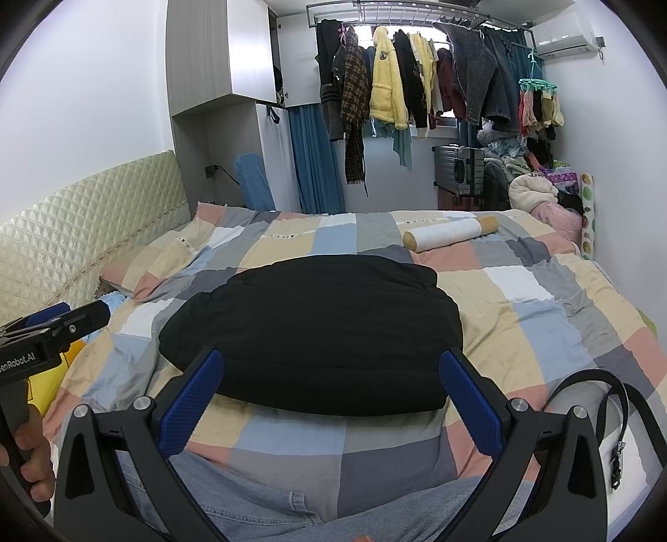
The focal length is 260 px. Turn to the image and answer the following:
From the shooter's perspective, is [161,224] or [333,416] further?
[161,224]

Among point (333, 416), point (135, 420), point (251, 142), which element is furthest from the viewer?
point (251, 142)

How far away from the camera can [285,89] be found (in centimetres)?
190.3

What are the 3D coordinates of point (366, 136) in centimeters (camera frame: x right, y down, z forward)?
(32.8, -125.9, 208.3)

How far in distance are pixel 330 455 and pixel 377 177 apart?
8.294 ft

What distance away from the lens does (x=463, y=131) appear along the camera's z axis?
1.93 m

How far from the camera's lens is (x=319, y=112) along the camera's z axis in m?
2.05

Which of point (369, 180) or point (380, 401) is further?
point (369, 180)

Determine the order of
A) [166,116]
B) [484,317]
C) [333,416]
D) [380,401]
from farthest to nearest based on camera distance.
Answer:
[166,116] → [484,317] → [333,416] → [380,401]

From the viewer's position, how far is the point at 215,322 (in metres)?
0.40

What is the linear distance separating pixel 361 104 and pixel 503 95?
0.97 m

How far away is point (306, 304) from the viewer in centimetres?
40.9

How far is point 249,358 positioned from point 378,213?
987mm

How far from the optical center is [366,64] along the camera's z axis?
1.14 m

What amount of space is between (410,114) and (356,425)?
1.53 m

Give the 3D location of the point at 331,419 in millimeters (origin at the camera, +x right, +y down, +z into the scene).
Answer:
(2, 221, 350)

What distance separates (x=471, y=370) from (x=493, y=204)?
2.19 metres

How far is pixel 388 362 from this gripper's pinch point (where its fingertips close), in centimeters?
21.8

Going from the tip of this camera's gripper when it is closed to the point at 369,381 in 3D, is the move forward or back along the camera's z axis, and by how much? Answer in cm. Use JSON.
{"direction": "forward", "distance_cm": 18.0}

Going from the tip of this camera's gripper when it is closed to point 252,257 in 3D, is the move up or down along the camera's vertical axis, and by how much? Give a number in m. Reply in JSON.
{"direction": "up", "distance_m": 0.100}

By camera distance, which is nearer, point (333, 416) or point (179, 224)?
point (333, 416)

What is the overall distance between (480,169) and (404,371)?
204.1 centimetres

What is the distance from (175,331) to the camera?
1.266 ft

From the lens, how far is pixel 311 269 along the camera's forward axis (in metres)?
0.55

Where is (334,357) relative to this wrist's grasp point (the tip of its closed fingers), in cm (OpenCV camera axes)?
(0.4, 7.3, 20.1)

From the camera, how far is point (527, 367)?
1.148 ft

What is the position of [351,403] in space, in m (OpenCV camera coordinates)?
(0.027, 0.167, 0.305)
